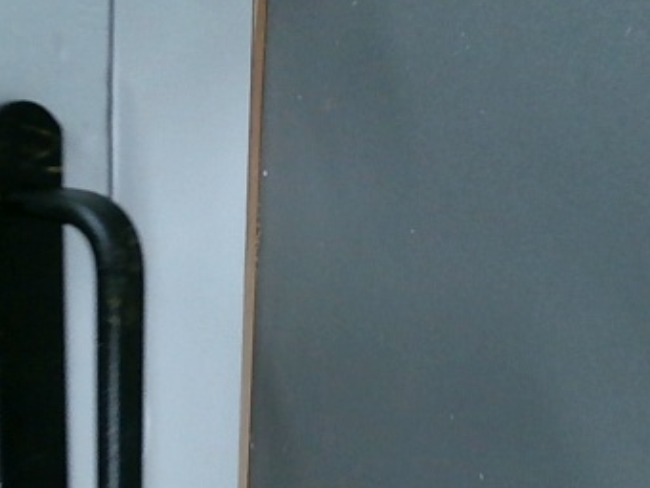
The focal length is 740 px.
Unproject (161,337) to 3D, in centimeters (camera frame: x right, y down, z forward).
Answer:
(-5.8, 3.3, 25.6)

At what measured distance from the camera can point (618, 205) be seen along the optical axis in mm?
291

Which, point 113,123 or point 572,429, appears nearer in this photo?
point 113,123

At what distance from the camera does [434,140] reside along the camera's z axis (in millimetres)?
309

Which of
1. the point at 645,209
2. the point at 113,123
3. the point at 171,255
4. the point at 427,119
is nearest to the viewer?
the point at 113,123

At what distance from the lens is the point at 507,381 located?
1.024ft

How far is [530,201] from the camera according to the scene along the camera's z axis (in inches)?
11.84

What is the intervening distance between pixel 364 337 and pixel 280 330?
40mm

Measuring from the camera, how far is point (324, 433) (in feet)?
1.115

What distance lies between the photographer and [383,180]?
1.043ft

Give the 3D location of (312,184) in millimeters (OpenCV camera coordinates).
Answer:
(-6, -26, 327)

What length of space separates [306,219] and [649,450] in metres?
0.169

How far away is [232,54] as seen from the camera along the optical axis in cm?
29.7

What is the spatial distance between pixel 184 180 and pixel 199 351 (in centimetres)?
6.9

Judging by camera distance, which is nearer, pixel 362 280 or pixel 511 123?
pixel 511 123

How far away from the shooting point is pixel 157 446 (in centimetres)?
25.9

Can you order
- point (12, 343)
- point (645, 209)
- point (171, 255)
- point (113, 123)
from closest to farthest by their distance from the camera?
point (12, 343), point (113, 123), point (171, 255), point (645, 209)

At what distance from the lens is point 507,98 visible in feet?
0.982

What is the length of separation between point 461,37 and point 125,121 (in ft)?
0.474

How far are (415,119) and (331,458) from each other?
0.515 feet

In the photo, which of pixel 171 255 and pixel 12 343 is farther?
pixel 171 255

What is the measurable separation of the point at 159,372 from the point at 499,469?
15.6cm

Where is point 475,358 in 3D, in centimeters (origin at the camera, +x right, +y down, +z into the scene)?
(6.3, 4.9, 31.5)
